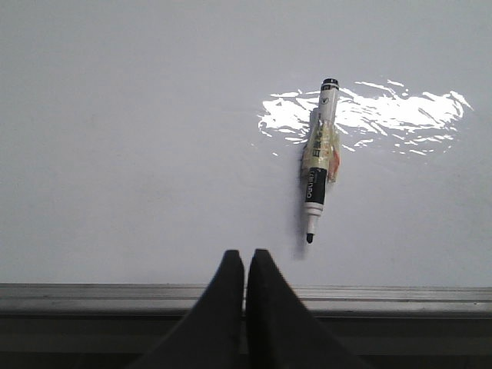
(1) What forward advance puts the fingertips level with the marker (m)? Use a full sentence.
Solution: To be level with the marker, the gripper must still advance 0.180 metres.
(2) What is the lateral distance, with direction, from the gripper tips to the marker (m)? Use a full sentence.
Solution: Centering the tool tip on the marker calls for a sideways translation of 0.061 metres to the right.
